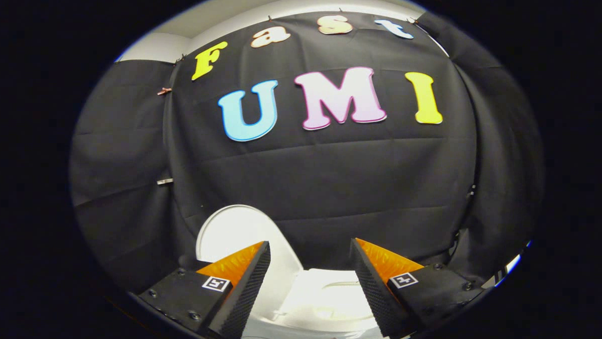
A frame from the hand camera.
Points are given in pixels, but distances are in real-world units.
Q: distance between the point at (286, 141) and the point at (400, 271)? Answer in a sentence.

distance from the point at (286, 141) to the point at (400, 271) is roughly 701 millimetres

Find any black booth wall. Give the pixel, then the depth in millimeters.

(335, 181), 718 millimetres

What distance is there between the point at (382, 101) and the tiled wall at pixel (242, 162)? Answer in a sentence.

This image doesn't seem to have a tiled wall in it.

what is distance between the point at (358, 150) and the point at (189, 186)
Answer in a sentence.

The point at (358, 150) and the point at (189, 186) are 1170 millimetres apart.

